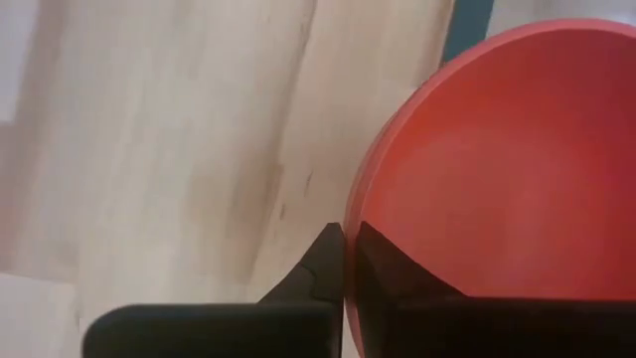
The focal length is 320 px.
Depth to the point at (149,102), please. around 17 centimeters
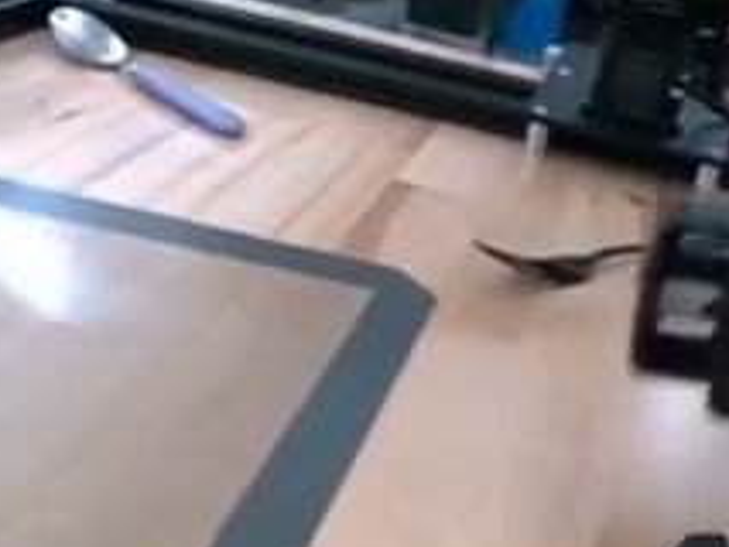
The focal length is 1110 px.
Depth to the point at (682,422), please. around 41 centimeters
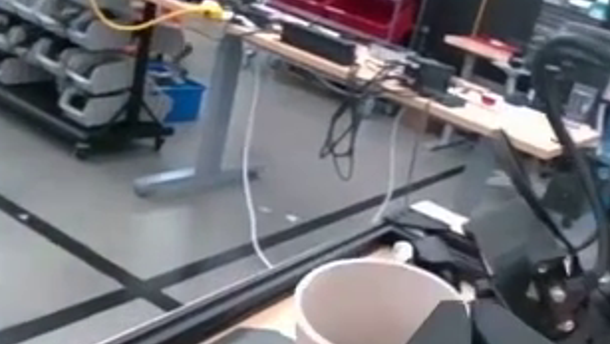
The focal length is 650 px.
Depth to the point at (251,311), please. around 49 centimeters
